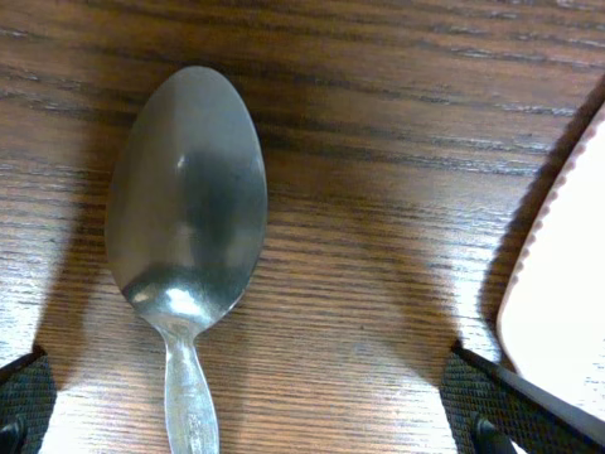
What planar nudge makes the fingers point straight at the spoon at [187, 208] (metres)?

0.01 to the left, 0.05 up

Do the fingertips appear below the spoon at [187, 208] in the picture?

yes

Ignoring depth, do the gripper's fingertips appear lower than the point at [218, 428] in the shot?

no

